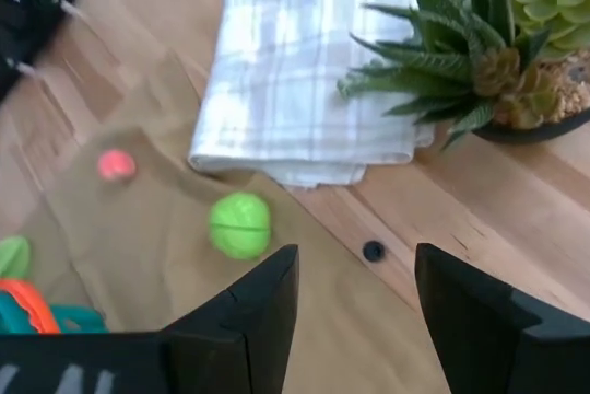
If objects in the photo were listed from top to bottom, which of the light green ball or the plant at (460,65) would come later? The light green ball.
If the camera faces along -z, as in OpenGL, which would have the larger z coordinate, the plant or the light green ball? The plant.
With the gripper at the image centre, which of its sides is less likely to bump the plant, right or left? Left.
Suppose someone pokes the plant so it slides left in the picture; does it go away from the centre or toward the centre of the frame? Toward the centre.
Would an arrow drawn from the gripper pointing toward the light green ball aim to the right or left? Left.
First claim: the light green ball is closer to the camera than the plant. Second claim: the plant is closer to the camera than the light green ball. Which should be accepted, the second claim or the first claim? The second claim.
